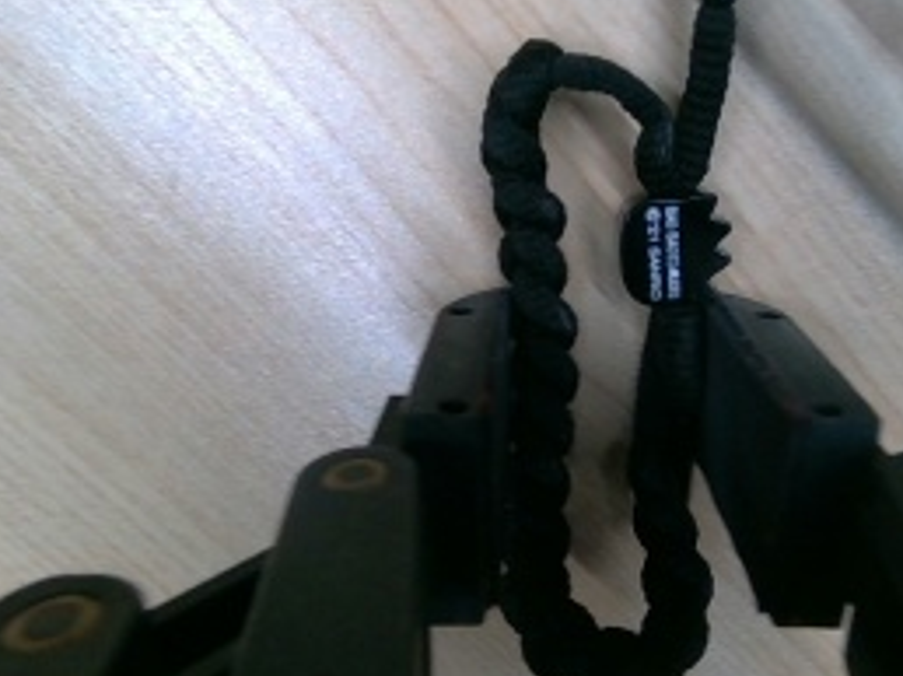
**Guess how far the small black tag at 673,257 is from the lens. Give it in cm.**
8.7 cm

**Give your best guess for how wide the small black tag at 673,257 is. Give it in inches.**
0.5 in

